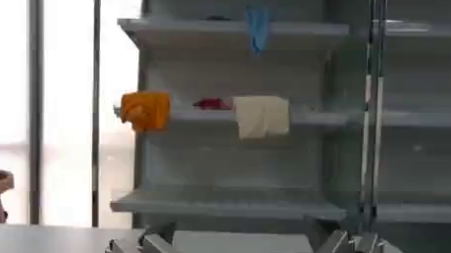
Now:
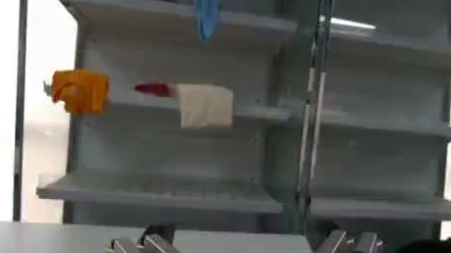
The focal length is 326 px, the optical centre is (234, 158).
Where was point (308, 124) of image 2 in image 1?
[368, 127]
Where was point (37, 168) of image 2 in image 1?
[110, 184]
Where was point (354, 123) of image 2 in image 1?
[418, 122]
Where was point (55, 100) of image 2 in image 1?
[123, 121]
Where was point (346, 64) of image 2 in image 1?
[405, 62]
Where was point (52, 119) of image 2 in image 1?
[122, 138]
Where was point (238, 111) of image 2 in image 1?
[294, 119]
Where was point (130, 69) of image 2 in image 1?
[188, 87]
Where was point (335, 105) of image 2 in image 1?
[397, 106]
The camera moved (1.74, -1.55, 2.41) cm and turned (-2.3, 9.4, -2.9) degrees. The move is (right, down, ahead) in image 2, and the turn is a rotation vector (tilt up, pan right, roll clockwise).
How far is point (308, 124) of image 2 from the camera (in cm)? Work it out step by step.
In image 1: (368, 127)
Lens distortion: small
Corrected for the turn = (368, 127) rotated by (2.3, -9.4, 2.9) degrees = (311, 121)
Parallax in x = 311 - 308 = 3 px, too small to triangulate
Depth by eye ≈ 113.1 cm
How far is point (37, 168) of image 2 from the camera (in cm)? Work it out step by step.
In image 1: (110, 184)
Lens distortion: small
Corrected for the turn = (110, 184) rotated by (2.3, -9.4, 2.9) degrees = (43, 164)
Parallax in x = 43 - 37 = 6 px, too small to triangulate
Depth by eye ≈ 167.8 cm
